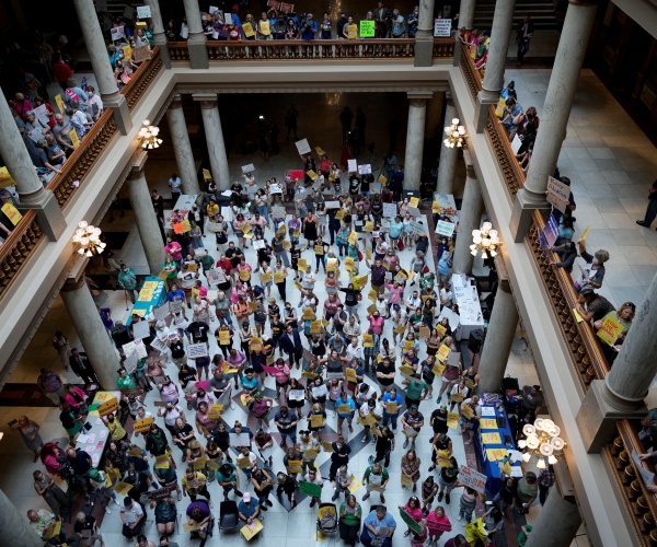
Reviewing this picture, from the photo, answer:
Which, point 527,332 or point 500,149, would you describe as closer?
point 527,332

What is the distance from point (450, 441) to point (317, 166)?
40.3 ft

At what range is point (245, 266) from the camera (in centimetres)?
1498

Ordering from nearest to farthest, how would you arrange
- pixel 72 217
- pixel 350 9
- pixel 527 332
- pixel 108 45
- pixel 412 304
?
pixel 527 332, pixel 72 217, pixel 412 304, pixel 108 45, pixel 350 9

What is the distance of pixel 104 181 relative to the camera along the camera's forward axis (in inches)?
513

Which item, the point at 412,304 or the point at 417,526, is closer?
the point at 417,526

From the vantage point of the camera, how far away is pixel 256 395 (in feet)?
39.8

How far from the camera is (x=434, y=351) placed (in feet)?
44.0

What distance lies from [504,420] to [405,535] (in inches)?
120

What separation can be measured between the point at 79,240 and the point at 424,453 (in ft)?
26.8

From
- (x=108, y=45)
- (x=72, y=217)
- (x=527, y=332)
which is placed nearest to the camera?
(x=527, y=332)

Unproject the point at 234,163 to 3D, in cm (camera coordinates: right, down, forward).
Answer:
(-346, -407, 2183)

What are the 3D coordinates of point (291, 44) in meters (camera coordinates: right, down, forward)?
(-1.07, -6.67, 17.16)

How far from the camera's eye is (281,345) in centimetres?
1366

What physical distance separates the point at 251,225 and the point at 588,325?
36.9ft

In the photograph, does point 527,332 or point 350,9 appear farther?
point 350,9

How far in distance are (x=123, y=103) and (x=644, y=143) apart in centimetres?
1282

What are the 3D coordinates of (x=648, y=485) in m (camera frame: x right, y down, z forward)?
(3.35, 2.22, 6.18)

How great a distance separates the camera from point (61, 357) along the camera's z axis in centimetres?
1397

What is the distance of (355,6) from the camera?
24203 millimetres

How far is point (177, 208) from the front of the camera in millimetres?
18344

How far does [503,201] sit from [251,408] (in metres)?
6.62

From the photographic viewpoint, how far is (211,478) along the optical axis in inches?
466
